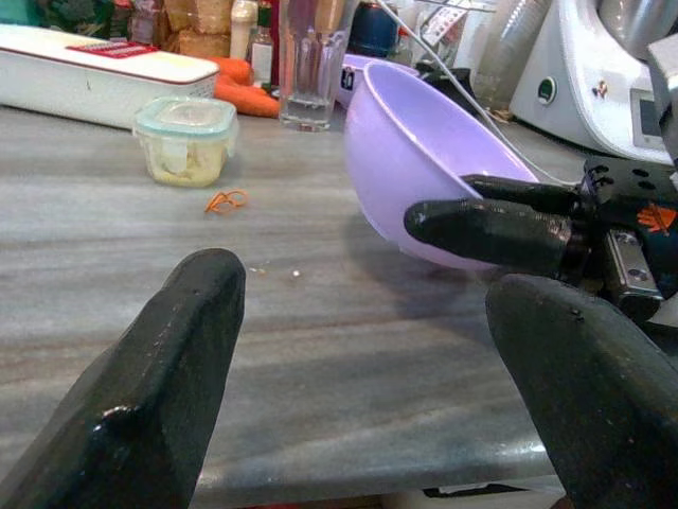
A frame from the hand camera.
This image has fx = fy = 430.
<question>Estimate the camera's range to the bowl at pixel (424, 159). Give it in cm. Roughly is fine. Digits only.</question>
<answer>18</answer>
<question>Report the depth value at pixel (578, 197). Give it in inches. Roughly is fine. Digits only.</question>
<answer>8</answer>
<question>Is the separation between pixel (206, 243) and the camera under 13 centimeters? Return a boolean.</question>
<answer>false</answer>
